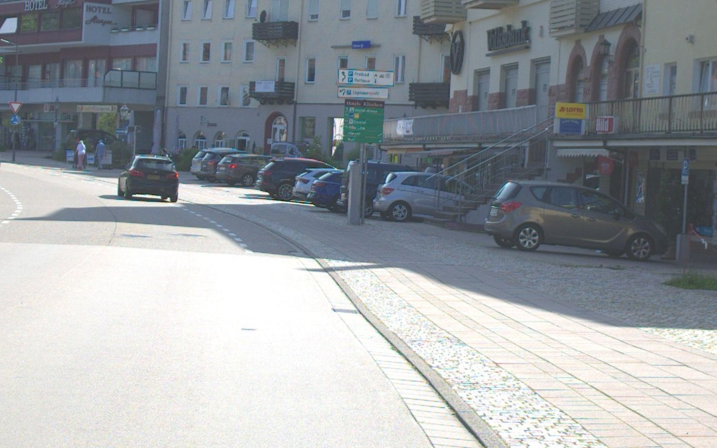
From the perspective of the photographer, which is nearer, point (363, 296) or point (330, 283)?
point (363, 296)

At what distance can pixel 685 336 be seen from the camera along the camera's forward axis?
1842 cm

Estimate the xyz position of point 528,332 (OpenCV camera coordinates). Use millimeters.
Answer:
(1802, 1146, 18516)

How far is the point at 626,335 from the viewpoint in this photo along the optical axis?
1846 centimetres

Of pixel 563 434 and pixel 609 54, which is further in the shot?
pixel 609 54

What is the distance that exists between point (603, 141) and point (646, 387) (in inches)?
1305

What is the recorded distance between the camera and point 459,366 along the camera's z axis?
1485 centimetres

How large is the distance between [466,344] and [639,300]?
707 centimetres

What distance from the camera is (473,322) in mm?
19925

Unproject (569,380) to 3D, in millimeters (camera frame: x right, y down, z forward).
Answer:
(1676, 1232, 13860)

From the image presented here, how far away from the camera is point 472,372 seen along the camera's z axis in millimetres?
14283

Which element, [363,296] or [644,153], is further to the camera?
[644,153]

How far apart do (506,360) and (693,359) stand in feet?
6.07

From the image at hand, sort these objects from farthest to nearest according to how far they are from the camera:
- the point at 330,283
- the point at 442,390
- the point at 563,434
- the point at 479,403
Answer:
the point at 330,283 → the point at 442,390 → the point at 479,403 → the point at 563,434

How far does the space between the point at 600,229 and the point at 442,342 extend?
2221 centimetres

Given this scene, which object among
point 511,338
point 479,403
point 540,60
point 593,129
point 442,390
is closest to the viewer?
point 479,403

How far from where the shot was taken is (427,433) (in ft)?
35.0

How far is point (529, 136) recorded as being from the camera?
53277 millimetres

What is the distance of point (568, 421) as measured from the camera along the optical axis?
11348 millimetres

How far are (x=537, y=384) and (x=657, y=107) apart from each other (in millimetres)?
29804

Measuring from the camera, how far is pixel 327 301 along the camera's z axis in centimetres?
2219

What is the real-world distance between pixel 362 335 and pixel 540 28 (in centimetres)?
4493

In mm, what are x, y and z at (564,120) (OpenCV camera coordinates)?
(6111, -3040, 51595)
